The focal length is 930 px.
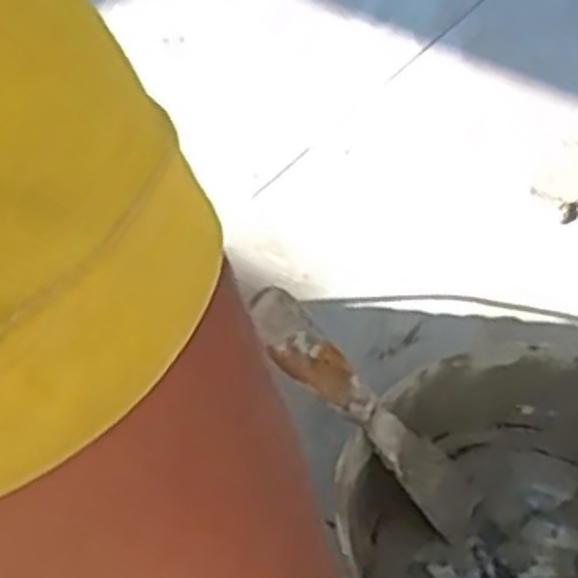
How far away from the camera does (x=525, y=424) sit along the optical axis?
0.541 m

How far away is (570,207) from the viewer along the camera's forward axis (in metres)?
0.681

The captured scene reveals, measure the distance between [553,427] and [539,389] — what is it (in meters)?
0.024

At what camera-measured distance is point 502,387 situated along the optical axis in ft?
1.774

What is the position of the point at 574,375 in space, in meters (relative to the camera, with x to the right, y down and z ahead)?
(0.162, 0.049, 0.513)

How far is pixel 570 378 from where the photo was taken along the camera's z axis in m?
0.514

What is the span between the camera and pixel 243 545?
0.154m

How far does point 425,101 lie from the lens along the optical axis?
31.94 inches

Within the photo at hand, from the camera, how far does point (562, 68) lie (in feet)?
2.671

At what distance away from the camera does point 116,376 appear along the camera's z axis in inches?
5.34

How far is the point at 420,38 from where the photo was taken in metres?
0.860

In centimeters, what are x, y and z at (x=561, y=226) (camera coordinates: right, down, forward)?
(20.7, -4.7, 68.3)

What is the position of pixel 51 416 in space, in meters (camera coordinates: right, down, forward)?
(-0.030, 0.016, 0.129)
